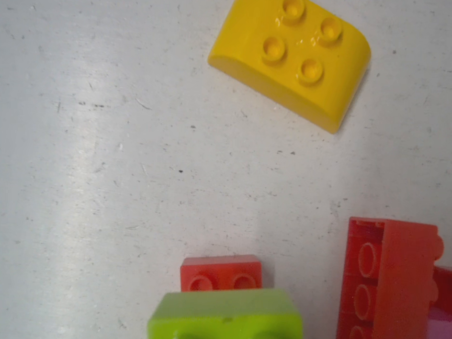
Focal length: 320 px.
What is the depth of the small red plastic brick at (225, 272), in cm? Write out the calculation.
Actual size ~ 3.1 cm
Opposite edges: (180, 275), (262, 271)
Size in the image = sqrt((262 - 180)**2 + (275 - 271)**2) = 82 px
Distance = focal length * actual size / size in the image = 320 * 3.1 / 82 = 12.1 cm
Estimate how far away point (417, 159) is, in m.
0.147
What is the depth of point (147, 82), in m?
0.140
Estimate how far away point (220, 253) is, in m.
0.142
